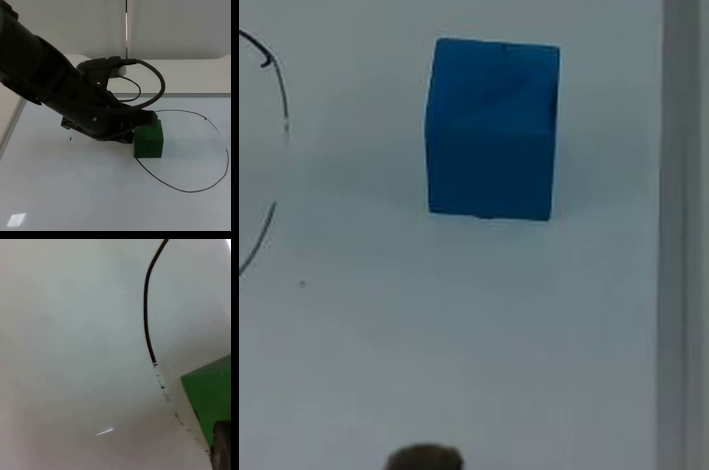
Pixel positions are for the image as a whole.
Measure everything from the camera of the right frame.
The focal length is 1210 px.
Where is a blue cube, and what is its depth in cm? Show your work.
Pixel: (490, 128)
Edges: (485, 218), (496, 43)
Apparent span = √((496 - 485)² + (218 - 43)²) = 175 px
Physical span ≈ 6.8 cm
Distance from the camera = focal length · physical span / apparent span = 1210 · 6.8 / 175 = 47.0 cm
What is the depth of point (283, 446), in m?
0.411
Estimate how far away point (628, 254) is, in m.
0.467
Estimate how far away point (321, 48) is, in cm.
54.2
